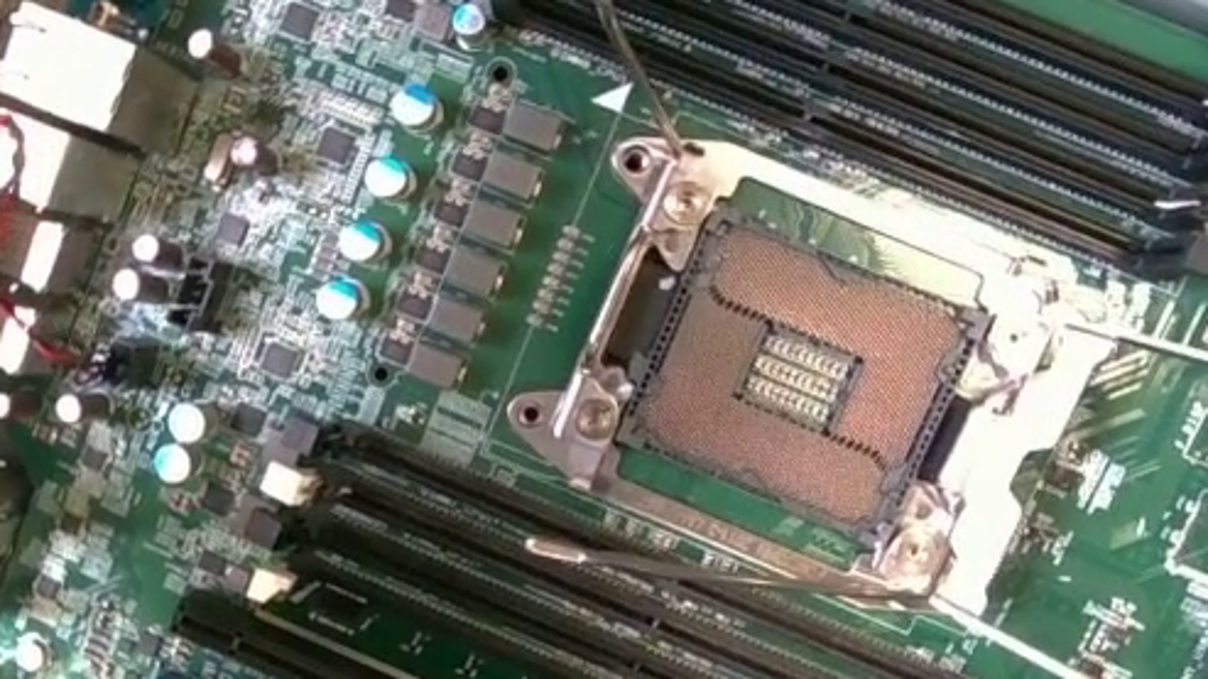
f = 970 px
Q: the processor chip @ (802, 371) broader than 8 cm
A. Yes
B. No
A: B
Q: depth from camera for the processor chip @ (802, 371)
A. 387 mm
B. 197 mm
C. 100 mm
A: B
